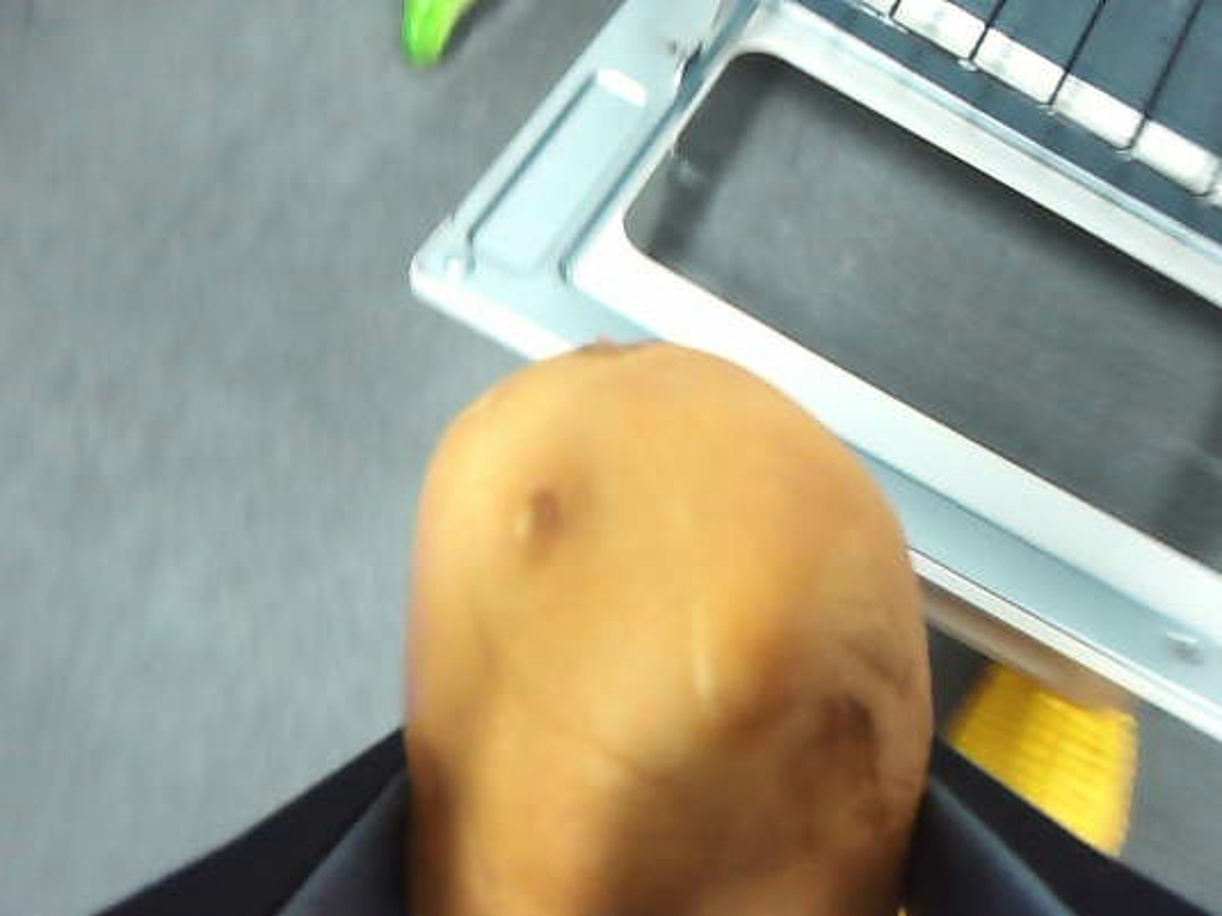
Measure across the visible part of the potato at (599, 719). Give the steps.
Physical size ≈ 5.3 cm
Endpoints: (407, 719), (930, 719)
Size in the image = 930 - 407 = 523 px
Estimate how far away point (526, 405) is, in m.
0.099
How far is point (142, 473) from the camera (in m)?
0.289
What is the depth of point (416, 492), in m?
0.299
